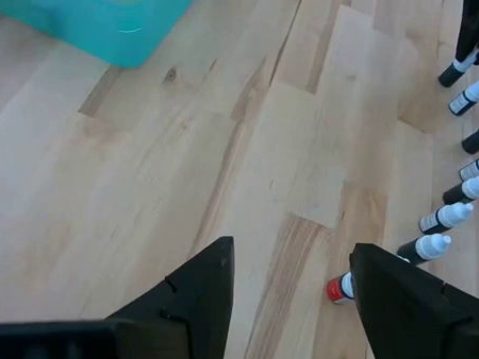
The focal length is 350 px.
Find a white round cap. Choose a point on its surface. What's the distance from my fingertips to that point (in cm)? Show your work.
Where the fingertips would meet: pixel (296, 253), depth ≈ 11.0 cm
White round cap: pixel (433, 244), depth ≈ 24.7 cm
Ahead = object depth − fingertip depth = 24.7 − 11.0 = 13.7 cm
Right of the fingertips ≈ 11.2 cm
Down from the fingertips ≈ 1.8 cm
Distance = √(ahead² + right² + down²) = √(13.7² + 11.2² + 1.8²) = 17.8 cm
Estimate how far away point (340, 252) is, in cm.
26.8
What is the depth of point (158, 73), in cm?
29.4
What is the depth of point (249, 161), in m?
0.281
